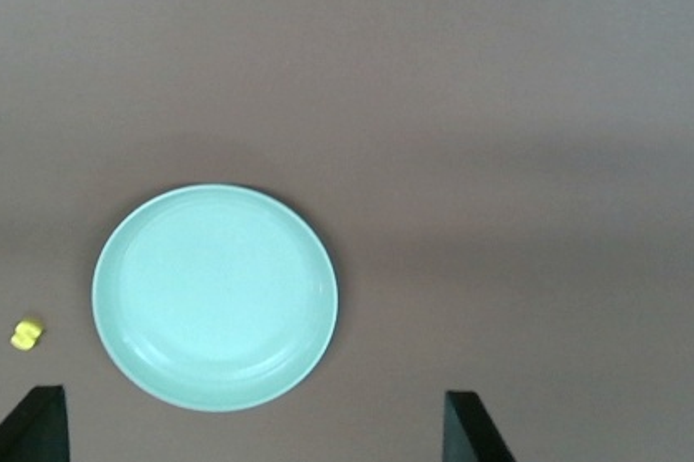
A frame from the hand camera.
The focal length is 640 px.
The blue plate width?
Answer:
around 19.6 cm
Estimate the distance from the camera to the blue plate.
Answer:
around 53.4 cm
